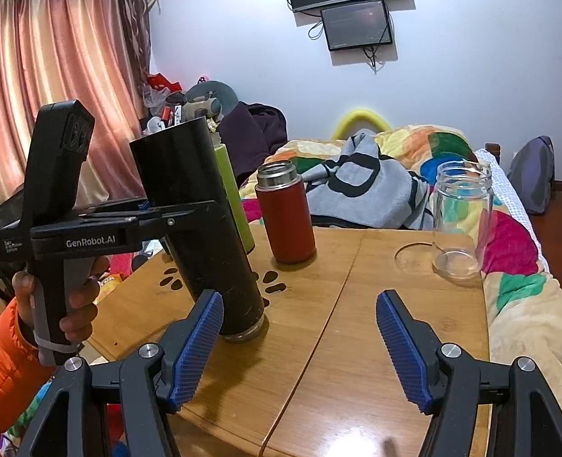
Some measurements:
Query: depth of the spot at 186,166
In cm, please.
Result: About 17.6 cm
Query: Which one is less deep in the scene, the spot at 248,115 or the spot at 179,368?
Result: The spot at 179,368
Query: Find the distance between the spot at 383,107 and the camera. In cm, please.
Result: About 155.4 cm
